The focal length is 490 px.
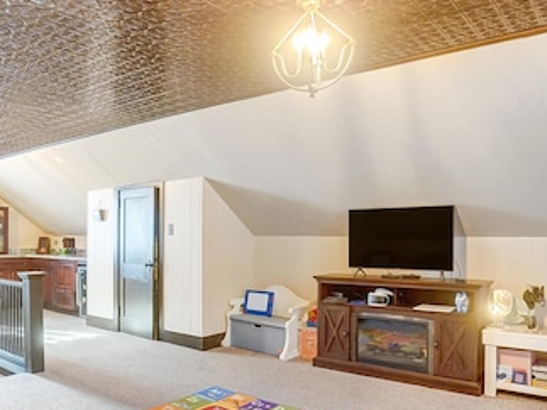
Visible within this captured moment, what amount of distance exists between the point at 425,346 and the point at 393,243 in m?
1.04

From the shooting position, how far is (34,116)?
5.15 meters

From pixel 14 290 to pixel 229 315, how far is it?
94.5 inches

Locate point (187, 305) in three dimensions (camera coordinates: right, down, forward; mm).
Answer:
(-1052, 1231, 5831)

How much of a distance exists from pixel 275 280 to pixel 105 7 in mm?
4262

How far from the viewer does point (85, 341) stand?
19.8 ft

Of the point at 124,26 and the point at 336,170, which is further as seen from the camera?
the point at 336,170

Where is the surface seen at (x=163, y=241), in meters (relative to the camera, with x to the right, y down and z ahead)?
(-1.41, 0.48, 6.18)

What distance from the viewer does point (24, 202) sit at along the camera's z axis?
9020mm

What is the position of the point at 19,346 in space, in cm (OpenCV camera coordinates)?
(-258, 144, 477)

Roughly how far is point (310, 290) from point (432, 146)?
2551mm

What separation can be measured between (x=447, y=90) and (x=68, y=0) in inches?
103

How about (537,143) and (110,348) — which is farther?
(110,348)

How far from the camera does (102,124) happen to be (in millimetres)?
5434

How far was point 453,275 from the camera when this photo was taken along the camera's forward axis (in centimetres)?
498

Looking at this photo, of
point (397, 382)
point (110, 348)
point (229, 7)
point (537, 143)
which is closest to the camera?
point (229, 7)

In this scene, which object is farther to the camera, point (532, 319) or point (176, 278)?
point (176, 278)

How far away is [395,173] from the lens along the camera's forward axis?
464cm

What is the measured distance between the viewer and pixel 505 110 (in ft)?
12.1

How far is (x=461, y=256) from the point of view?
5019mm

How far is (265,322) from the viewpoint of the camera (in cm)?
556

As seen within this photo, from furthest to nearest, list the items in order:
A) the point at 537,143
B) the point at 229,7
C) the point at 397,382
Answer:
the point at 397,382, the point at 537,143, the point at 229,7

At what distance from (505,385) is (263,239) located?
3.33 m
